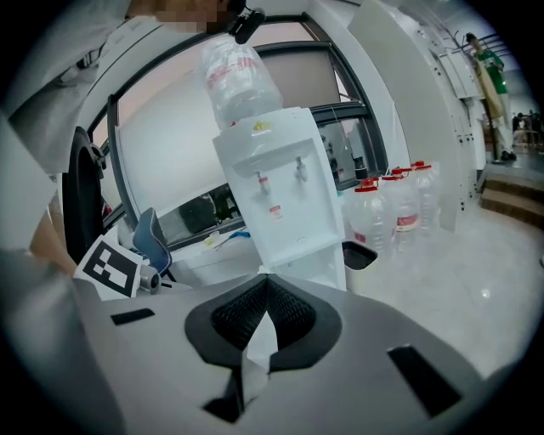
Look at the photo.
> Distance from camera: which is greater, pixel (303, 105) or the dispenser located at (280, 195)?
Pixel (303, 105)
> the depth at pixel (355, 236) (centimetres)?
66.6 cm
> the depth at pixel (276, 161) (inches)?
13.7 in
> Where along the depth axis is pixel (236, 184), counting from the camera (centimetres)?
35.1 cm
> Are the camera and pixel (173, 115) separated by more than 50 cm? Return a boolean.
True
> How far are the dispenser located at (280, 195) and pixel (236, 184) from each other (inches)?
5.3 in
